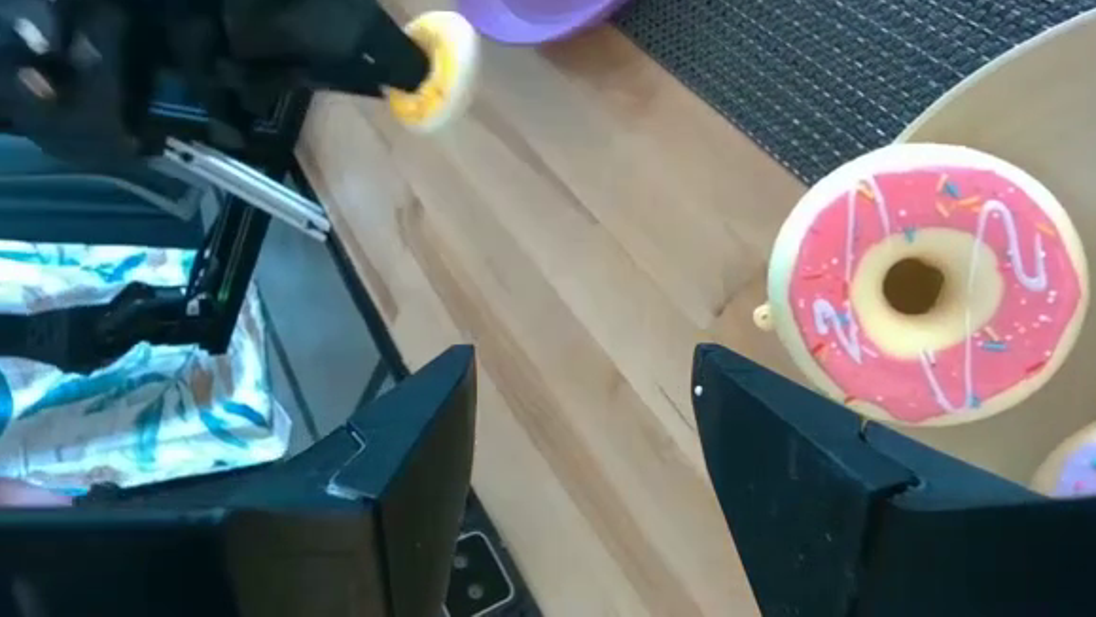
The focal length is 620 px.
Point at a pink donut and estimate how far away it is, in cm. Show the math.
Position in the image: (924, 296)
Opposite edges: (927, 144), (927, 423)
Size in pixels = 423 - 144 = 279 px
Real size ~ 7.9 cm
Depth = focal length * real size / size in pixels = 620 * 7.9 / 279 = 17.6 cm
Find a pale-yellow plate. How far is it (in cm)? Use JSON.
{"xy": [1072, 108], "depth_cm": 17.4}
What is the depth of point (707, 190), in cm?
27.0
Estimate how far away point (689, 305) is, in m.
0.276
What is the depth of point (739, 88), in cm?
26.0
